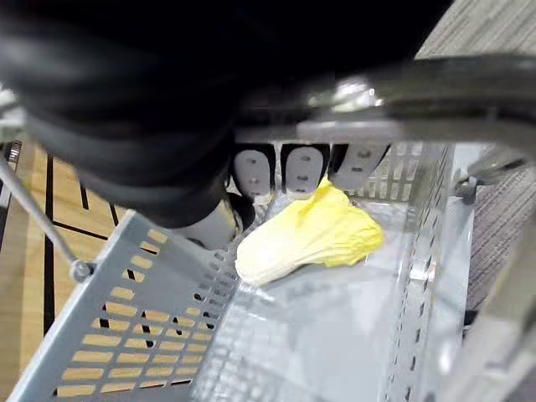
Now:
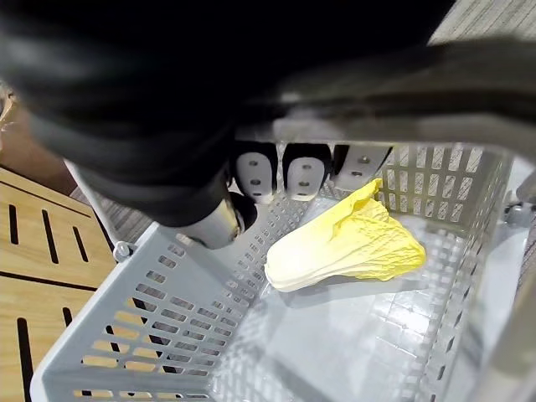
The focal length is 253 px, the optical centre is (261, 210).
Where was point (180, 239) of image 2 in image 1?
hidden
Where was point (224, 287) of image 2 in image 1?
hidden
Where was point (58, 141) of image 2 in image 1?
on the gripper
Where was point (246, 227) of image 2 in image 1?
on the gripper
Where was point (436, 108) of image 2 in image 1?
on the gripper
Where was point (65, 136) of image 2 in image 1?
on the gripper
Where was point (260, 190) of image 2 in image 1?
on the gripper
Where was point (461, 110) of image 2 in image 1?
on the gripper
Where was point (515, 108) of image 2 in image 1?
on the gripper
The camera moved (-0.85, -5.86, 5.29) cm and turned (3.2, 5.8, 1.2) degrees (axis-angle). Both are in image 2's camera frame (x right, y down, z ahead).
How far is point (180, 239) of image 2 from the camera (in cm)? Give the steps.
In image 1: hidden, so can't triangulate
Depth ≈ 24.2 cm
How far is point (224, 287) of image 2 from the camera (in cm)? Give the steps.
In image 1: hidden, so can't triangulate
Depth ≈ 30.5 cm
